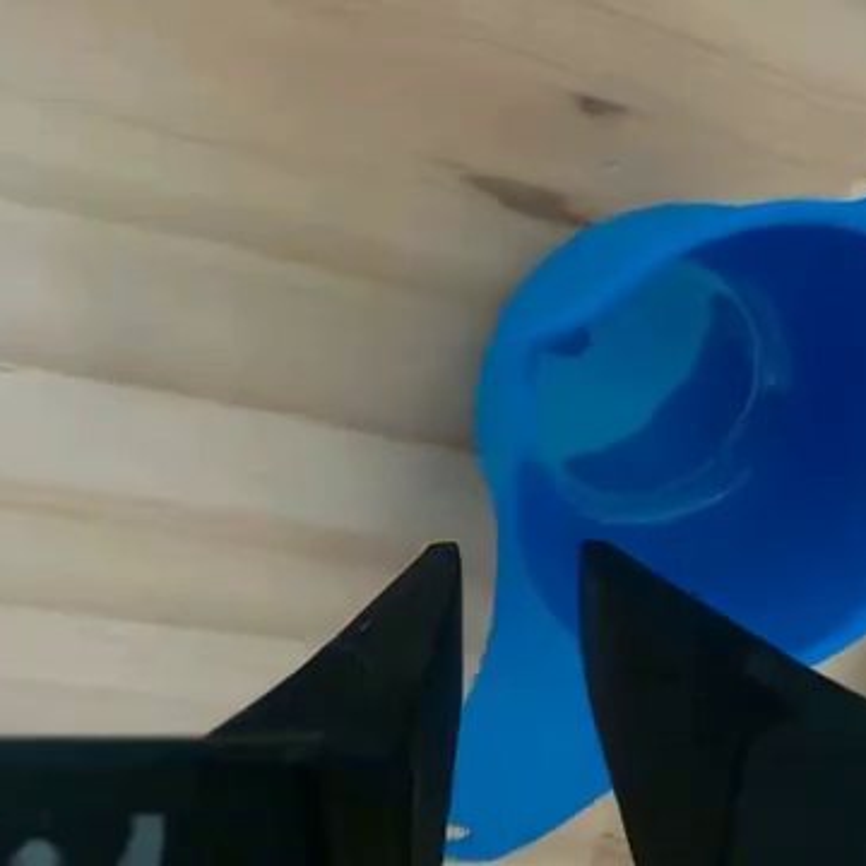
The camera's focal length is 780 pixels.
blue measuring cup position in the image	(746, 422)
